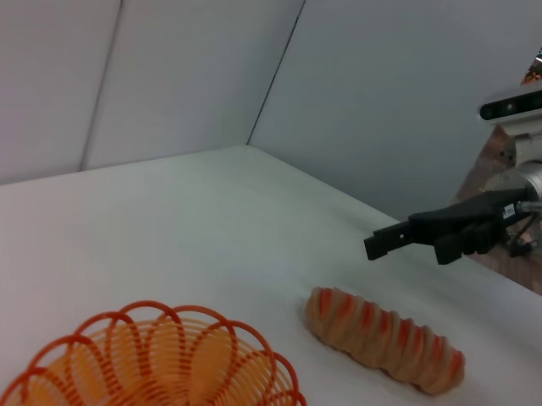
**Question:** what's the real distance the loaf at 383,338 to pixel 454,117
**Answer:** 18.4 inches

**Question:** Tell me the distance from the viewpoint to the loaf at 383,338.
**Answer:** 16.3 inches

**Question:** Estimate how far from the lens pixel 348,343 is.
**Answer:** 16.5 inches

**Question:** Pixel 454,117 is further than pixel 437,353 by how much?
**Answer:** 14.2 inches

**Question:** Please report how much more distance separates the camera from pixel 374,78 than from pixel 84,57.
**Answer:** 12.2 inches

**Question:** What depth does the camera see pixel 213,189 at?
**Answer:** 25.5 inches

